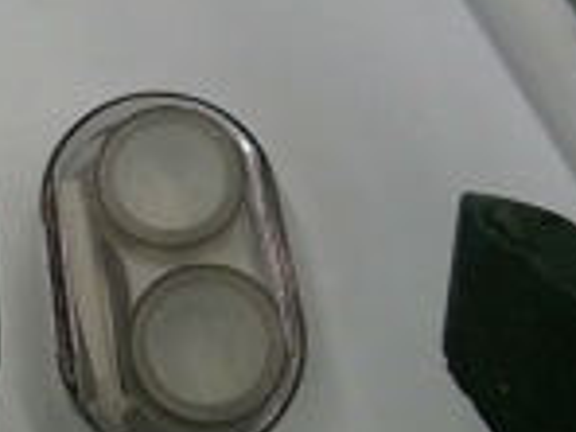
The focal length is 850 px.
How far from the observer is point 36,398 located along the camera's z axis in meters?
0.15

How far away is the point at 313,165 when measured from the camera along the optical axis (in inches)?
6.69

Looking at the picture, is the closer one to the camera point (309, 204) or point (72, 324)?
point (72, 324)

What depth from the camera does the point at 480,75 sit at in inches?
7.22

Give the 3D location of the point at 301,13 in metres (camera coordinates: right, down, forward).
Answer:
(0.002, -0.043, 0.181)

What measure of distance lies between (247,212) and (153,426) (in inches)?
1.54

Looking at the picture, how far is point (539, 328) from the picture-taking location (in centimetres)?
8.4

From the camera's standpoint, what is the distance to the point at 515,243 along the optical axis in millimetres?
88

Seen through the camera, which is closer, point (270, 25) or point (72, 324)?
point (72, 324)

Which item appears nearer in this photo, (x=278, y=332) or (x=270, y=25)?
(x=278, y=332)

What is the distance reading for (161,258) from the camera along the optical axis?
0.463 ft

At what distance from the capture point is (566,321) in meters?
0.08

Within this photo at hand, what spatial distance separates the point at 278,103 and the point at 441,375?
0.06m

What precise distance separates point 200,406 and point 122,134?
49 millimetres

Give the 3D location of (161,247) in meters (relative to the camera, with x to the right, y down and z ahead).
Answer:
(-0.022, 0.005, 0.141)

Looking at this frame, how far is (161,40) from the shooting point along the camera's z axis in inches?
6.81

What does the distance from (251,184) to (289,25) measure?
47mm

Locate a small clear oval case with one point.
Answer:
(169, 274)
